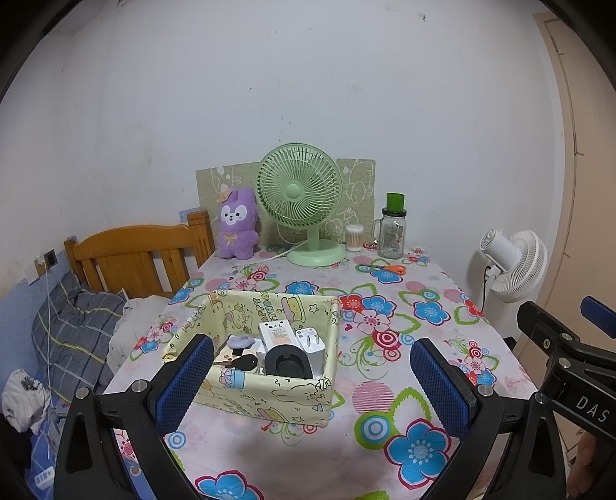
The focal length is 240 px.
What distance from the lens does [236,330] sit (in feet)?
1.254

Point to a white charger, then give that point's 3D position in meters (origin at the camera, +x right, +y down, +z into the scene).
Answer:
[312, 340], at (0.003, 0.096, 0.306)

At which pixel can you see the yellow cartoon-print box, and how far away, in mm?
(270,392), 211 mm

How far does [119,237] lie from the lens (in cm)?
75.7

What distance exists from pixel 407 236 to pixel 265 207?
513 millimetres

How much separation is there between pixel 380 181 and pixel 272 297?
575mm

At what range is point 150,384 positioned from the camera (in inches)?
2.49

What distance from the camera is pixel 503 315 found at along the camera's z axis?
994mm

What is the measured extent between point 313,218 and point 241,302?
301 millimetres

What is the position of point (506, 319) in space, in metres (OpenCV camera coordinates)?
(1.134, 0.294, 1.004)

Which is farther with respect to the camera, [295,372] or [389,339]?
[389,339]

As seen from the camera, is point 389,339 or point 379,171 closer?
point 389,339

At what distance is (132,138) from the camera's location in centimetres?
62.1

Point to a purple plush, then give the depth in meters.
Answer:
(236, 223), 0.686 meters

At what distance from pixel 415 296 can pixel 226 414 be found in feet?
1.444

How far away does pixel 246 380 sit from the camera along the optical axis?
20.9 cm

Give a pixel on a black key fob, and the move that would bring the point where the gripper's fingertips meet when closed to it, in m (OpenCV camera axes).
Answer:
(245,362), offset (-0.096, 0.104, 0.190)

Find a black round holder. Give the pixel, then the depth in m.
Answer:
(289, 364), 0.270 m

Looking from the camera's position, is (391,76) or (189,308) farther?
(391,76)

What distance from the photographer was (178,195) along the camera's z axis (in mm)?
736

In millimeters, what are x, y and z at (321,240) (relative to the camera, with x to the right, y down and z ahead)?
(36, -93, 767)

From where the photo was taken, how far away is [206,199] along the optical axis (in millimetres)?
747

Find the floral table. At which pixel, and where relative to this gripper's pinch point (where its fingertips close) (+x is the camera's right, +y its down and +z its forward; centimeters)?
(408, 408), offset (13.0, 15.0, 12.4)
